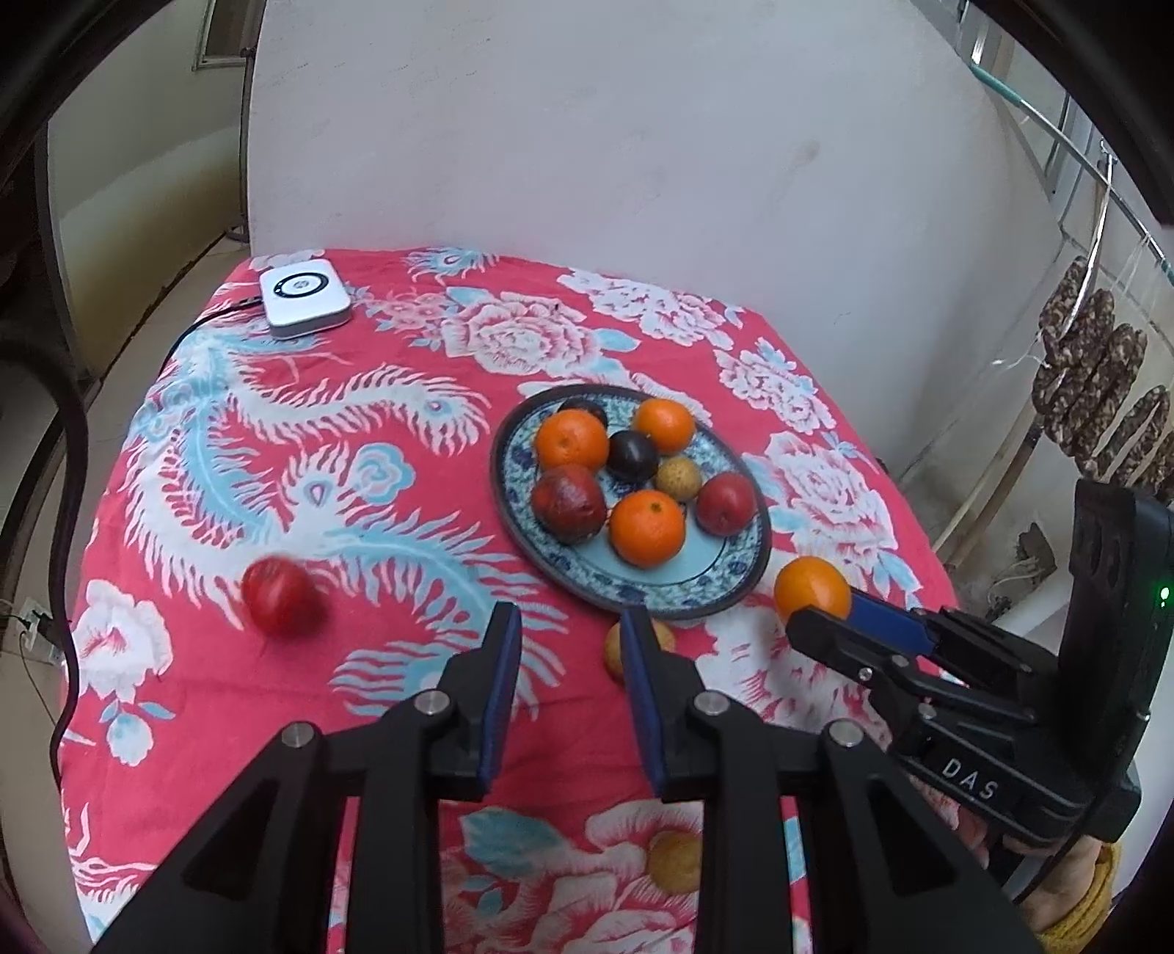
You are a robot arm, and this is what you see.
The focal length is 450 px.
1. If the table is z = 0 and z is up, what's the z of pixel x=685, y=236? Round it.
Its height is 6 cm.
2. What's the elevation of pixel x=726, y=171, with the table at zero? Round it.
Its height is 15 cm.
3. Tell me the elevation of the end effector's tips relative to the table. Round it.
The drop is 4 cm.
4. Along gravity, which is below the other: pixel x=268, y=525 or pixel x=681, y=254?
It's pixel x=268, y=525.
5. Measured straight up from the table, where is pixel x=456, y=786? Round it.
Its height is 8 cm.
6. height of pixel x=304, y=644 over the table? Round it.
It's 0 cm up.
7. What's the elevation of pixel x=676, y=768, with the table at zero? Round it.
It's 9 cm up.
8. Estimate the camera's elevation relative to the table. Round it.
The camera is at 16 cm.
